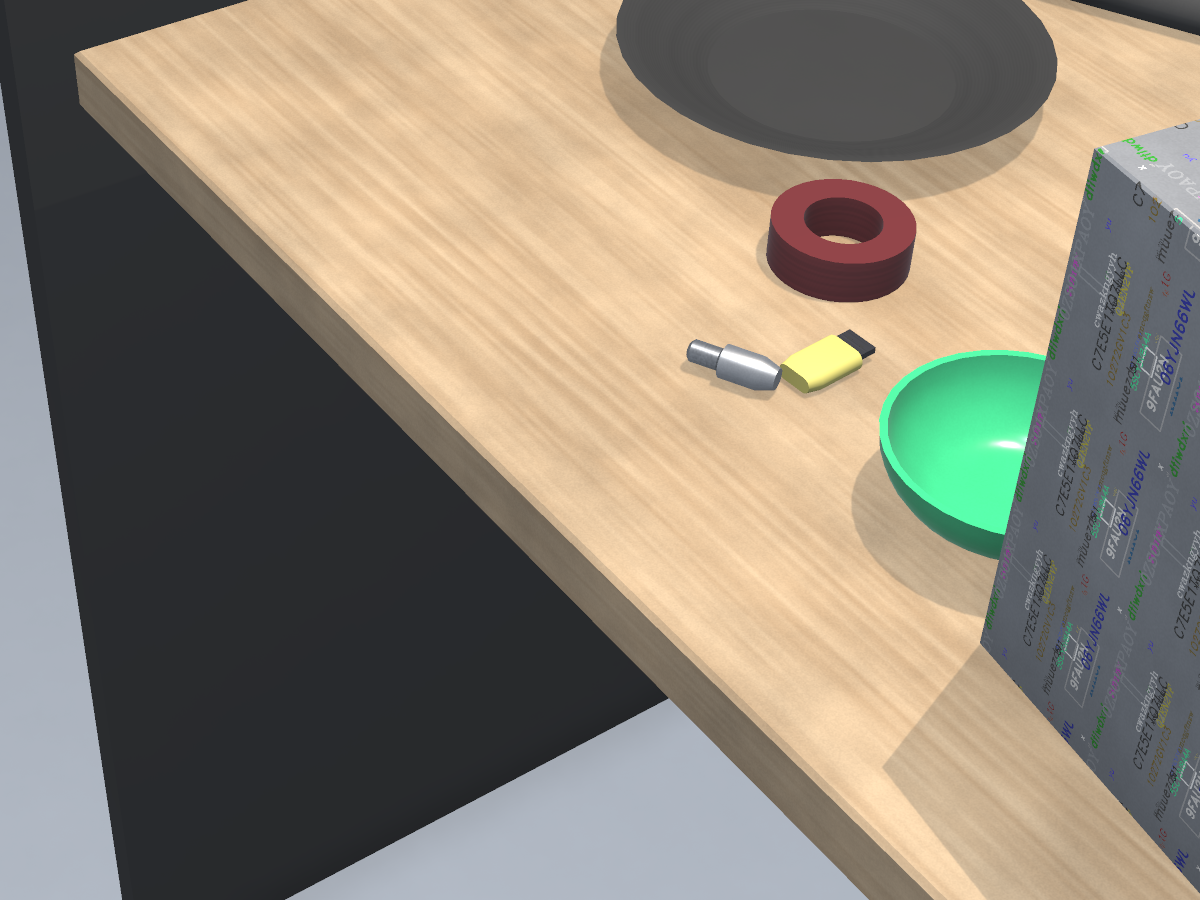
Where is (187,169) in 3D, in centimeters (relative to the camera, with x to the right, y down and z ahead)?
(-17.3, -11.7, 93.0)

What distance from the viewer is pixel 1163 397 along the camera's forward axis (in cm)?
61.3

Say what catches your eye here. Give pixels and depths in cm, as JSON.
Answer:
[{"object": "plug", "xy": [736, 365], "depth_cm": 82.6}, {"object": "plate", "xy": [844, 71], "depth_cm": 100.0}]

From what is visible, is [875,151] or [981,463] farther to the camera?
[875,151]

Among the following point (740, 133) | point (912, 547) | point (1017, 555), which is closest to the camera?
point (1017, 555)

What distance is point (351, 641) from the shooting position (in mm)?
1428

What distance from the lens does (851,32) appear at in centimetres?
102.6

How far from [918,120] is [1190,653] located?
395 millimetres

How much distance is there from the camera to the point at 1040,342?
0.863 metres

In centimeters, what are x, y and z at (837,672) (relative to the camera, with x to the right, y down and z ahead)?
(7.8, 7.3, 72.5)

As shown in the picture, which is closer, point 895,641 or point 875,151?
point 895,641

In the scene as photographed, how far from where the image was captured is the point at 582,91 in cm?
98.4

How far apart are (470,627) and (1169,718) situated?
884 mm

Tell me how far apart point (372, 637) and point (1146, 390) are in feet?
2.902

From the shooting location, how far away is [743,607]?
29.37 inches

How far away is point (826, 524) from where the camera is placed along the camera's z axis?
779mm

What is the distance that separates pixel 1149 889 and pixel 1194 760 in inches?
1.79

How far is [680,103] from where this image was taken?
94.5 centimetres
